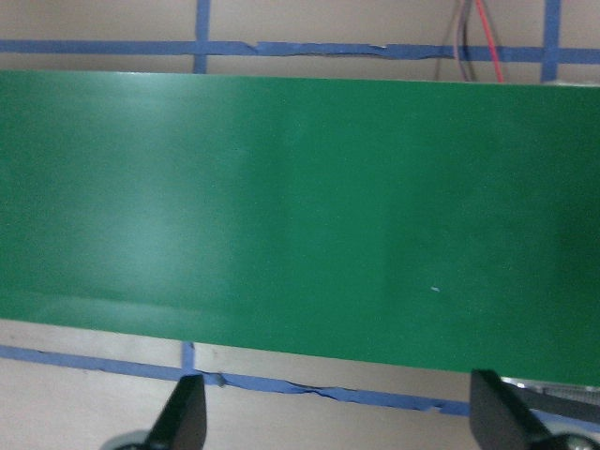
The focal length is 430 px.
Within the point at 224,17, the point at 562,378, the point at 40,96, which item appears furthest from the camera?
the point at 224,17

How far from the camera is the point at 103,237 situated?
0.26m

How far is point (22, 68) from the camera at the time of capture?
0.34 m

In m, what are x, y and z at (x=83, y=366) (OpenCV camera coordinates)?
(-0.173, 0.112, 0.341)

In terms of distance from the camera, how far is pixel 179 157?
0.24 meters

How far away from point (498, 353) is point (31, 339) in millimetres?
345

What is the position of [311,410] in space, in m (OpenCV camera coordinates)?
(0.006, 0.134, 0.312)

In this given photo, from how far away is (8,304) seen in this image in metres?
0.27

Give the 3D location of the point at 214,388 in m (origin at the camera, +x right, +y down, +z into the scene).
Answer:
(-0.067, 0.123, 0.324)

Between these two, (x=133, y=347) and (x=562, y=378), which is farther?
(x=133, y=347)

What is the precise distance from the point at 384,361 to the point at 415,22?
0.22 m

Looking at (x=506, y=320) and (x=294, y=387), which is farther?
(x=294, y=387)

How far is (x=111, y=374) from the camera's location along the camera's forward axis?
13.30 inches

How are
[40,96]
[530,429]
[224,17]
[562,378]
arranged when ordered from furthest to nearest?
1. [224,17]
2. [40,96]
3. [562,378]
4. [530,429]

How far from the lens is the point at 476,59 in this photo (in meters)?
0.28

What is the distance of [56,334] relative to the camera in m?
0.34

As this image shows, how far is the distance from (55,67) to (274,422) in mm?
316

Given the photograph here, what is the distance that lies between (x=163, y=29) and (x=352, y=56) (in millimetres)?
140

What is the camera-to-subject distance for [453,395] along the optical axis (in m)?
0.30

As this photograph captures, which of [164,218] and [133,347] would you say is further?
[133,347]

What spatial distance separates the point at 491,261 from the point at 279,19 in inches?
8.37

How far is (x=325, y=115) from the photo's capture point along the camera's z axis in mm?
231
